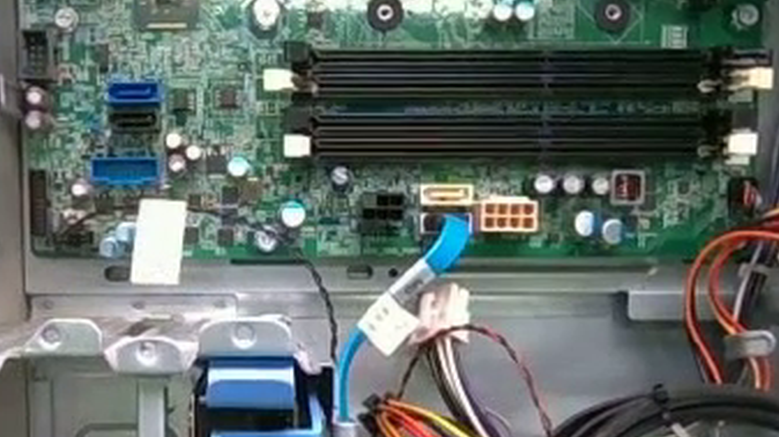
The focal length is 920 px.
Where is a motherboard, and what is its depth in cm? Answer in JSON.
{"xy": [320, 17], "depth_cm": 30.3}
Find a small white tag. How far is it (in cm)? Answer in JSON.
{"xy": [160, 216], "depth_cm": 25.5}
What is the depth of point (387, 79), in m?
0.302
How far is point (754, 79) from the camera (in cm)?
28.7
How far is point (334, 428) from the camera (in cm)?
19.0
